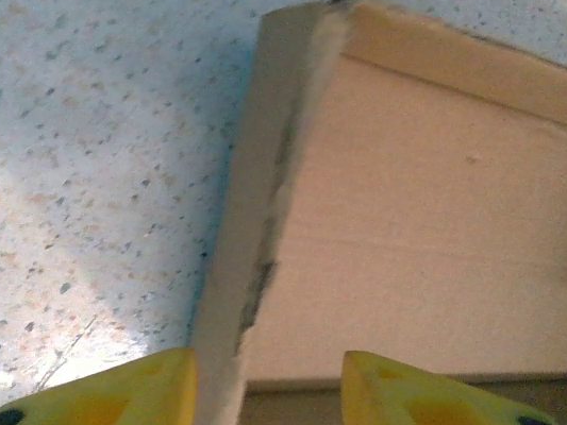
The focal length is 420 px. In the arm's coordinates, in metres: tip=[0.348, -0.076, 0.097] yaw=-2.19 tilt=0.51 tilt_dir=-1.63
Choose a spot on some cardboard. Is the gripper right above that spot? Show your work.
Cardboard: pixel (427, 154)
Spot straight below the gripper: (179, 263)
Offset right in the image ≈ 0.115 m
Offset up in the image ≈ 0.043 m
Image right, in the arm's axes = (cos(yaw), sin(yaw)) = (cos(-2.19), sin(-2.19)) = (-0.580, -0.814)
Image up, in the arm's axes = (-sin(yaw), cos(yaw)) = (0.814, -0.580)
Move = offset right * image right + offset up * image up = 0.115 * (-0.580, -0.814) + 0.043 * (0.814, -0.580) = (-0.032, -0.119) m
Goal = tip + move = (0.348, -0.076) + (-0.032, -0.119) = (0.316, -0.195) m
Length of the move = sqrt((-0.032)^2 + (-0.119)^2) = 0.123 m
Lined up (within 0.02 m)? 0.123 >= 0.02, so no
